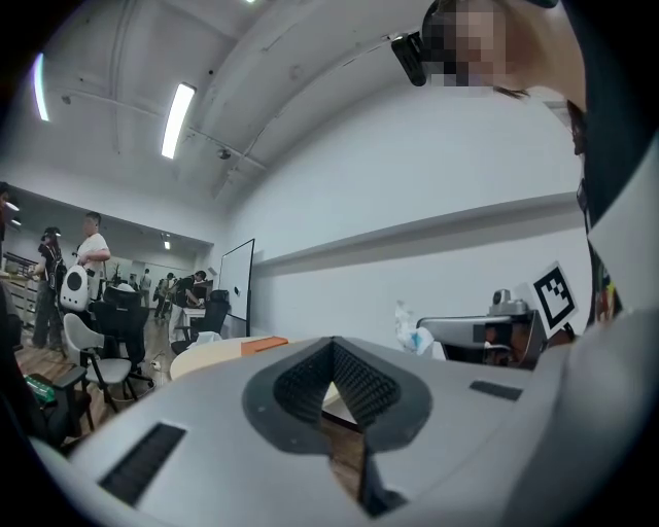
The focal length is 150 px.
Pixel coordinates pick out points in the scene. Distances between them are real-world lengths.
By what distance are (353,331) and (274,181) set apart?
6.809 feet

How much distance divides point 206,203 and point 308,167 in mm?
2760

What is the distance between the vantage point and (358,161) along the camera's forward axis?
1108mm

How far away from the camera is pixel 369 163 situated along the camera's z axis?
104.2cm

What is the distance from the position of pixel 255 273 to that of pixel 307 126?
6.918 ft

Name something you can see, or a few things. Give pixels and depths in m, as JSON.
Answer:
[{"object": "box", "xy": [267, 343], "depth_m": 0.805}]

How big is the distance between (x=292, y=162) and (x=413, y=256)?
1812 mm

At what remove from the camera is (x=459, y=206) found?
2.096ft

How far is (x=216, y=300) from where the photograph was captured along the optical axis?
5.862 ft

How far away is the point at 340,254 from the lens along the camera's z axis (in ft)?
4.093

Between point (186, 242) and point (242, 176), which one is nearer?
point (242, 176)

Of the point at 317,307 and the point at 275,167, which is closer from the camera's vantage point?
the point at 317,307

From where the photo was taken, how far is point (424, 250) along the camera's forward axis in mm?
862

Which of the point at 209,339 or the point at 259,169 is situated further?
the point at 259,169

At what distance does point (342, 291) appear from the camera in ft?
3.848

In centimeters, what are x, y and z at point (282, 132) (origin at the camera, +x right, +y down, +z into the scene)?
(-63.1, -174.2, 165.4)

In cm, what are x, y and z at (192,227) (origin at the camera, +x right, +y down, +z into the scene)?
(-278.0, -70.8, 248.1)

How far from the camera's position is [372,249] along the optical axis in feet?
3.554
